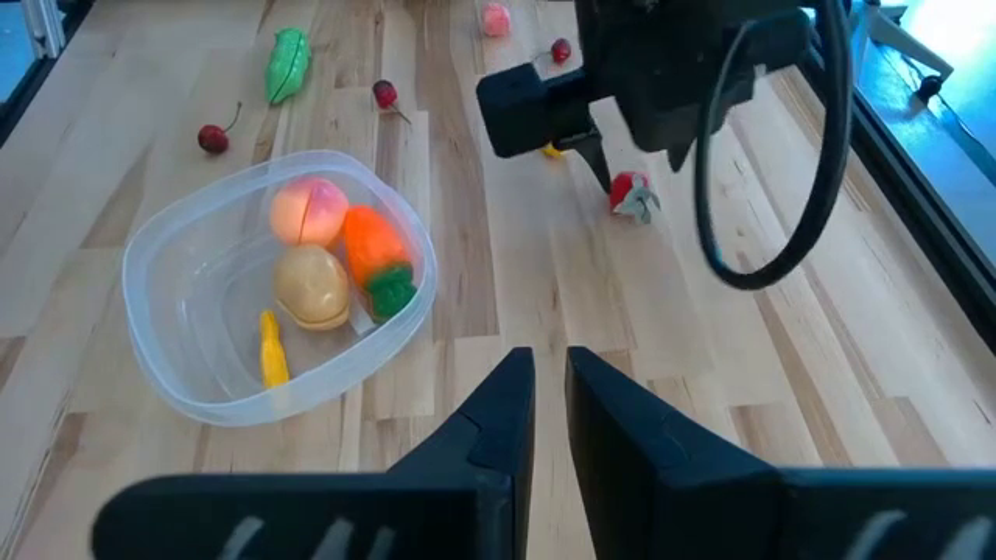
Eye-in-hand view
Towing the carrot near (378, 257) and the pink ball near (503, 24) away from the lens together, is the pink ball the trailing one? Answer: no
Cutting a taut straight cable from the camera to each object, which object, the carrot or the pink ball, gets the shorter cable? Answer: the carrot
